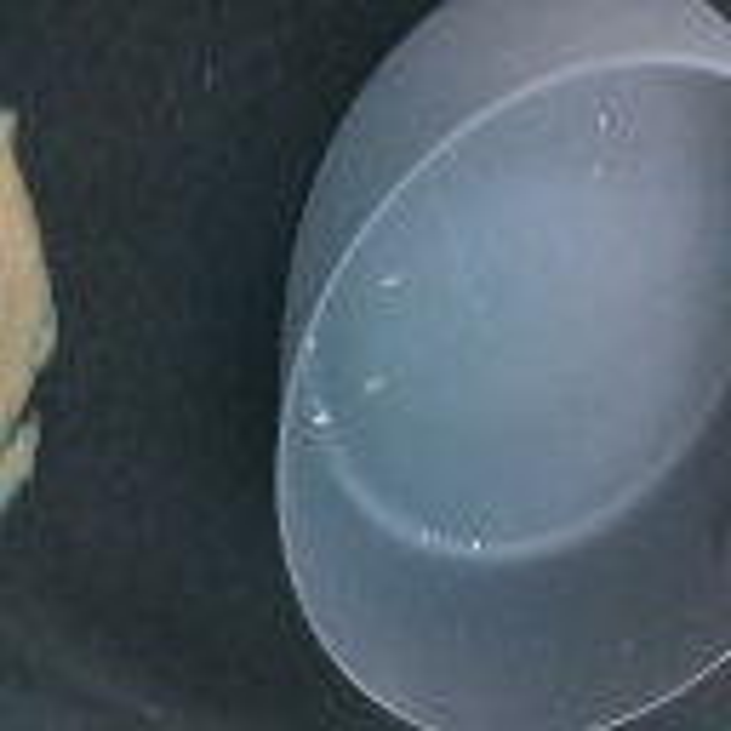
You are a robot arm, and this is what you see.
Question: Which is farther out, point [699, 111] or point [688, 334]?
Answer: Point [688, 334], I'd say.

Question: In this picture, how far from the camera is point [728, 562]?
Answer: Looks like 0.155 m.

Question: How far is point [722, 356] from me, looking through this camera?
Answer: Maybe 0.150 m.

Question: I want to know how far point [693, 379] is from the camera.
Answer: Around 0.153 m.

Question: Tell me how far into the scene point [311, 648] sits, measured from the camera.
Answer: Close to 0.190 m.

